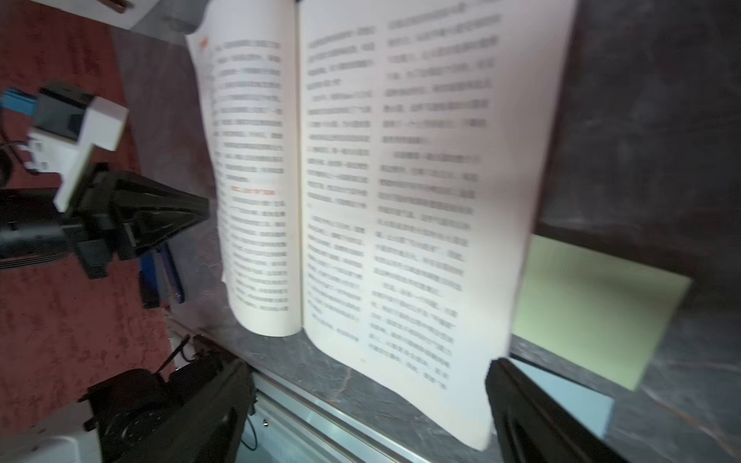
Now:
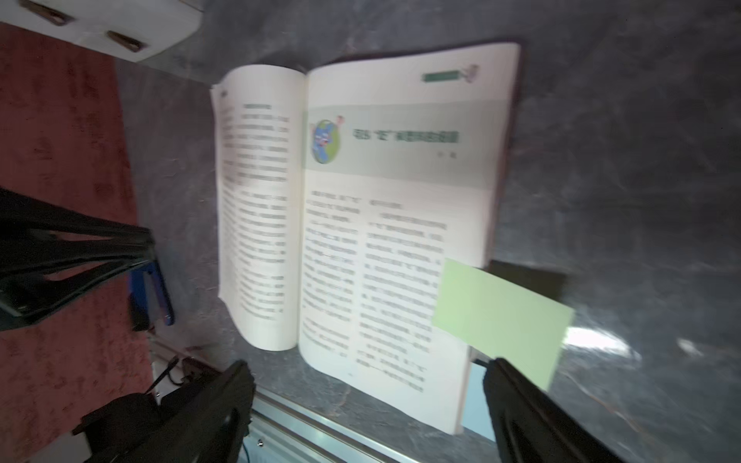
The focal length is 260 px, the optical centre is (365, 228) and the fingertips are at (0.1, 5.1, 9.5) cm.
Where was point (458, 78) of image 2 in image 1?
out of view
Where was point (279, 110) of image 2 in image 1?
[267, 45]
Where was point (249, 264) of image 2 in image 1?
[242, 249]
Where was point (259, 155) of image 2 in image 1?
[248, 107]
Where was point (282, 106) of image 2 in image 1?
[270, 39]
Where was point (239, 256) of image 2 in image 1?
[232, 240]
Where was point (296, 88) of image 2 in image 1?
[285, 17]
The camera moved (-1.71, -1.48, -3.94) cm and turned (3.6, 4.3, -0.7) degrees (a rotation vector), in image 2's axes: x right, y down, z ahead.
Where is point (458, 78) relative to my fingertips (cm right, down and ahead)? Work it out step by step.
In image 1: out of view, so can't triangulate
Depth by eye ≈ 17.7 cm
Right of the camera ≈ 6.3 cm
Down from the camera ≈ -9.5 cm
From the fingertips = (right, down, depth) - fingertips = (6.3, -9.5, 17.7) - (0.1, 5.1, 9.5) = (6.2, -14.6, 8.2) cm
Between the fingers? no
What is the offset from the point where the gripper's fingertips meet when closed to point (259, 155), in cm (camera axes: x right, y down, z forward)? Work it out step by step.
In image 1: (248, 107)
Lens distortion: small
Without the rotation = (248, 107) rotated by (-3.6, -4.3, 0.7) degrees = (229, 121)
Shift in y = 121 - 155 = -34 px
Pixels from centre = 121 - 228 = -107 px
Depth = (focal length × move down - pixels from centre × move ahead) / shift = (260 × (-1.48) - (-107) × (-3.94)) / (-34) = (-384.8 - 421.58) / (-34) = -806.38 / (-34) = 23.7 cm
Right of the camera ≈ -9.6 cm
Down from the camera ≈ -6.2 cm
From the fingertips = (right, down, depth) - fingertips = (-9.6, -6.2, 23.7) - (0.1, 5.1, 9.5) = (-9.7, -11.3, 14.2) cm
Between the fingers? no
